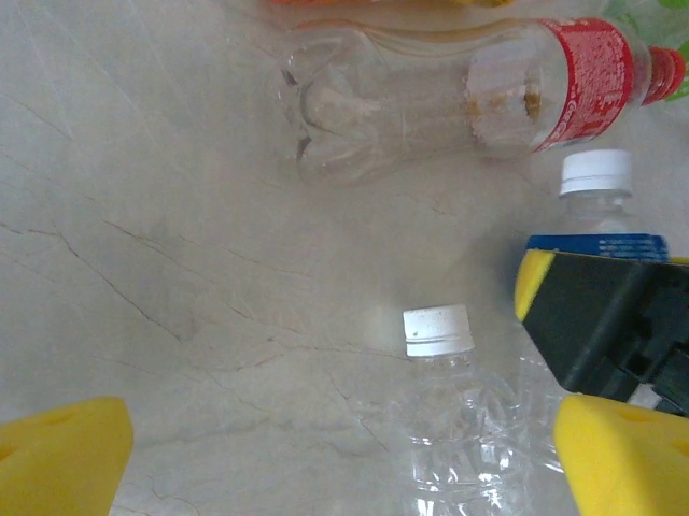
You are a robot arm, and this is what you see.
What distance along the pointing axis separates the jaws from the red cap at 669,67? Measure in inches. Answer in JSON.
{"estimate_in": 7.6}
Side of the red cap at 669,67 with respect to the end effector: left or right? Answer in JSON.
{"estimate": "right"}
